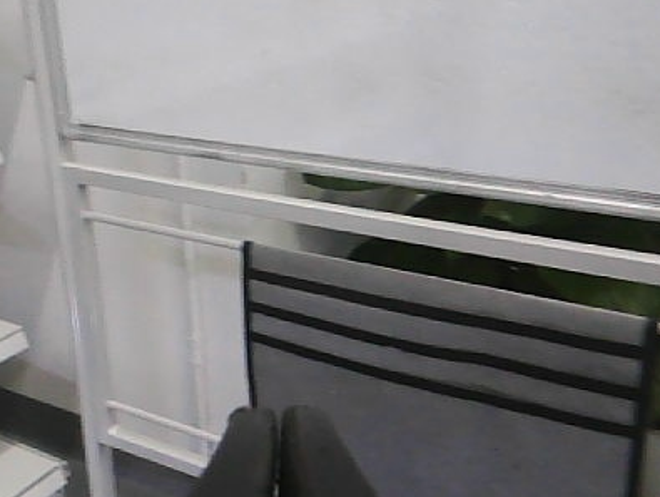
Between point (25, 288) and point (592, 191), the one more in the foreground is point (592, 191).
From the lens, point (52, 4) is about 88.6 centimetres away.
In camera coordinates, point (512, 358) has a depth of 75.8 centimetres.
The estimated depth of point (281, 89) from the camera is 79.2 centimetres.
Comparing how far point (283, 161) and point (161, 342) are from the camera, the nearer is point (283, 161).
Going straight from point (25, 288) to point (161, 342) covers 34.2 centimetres.
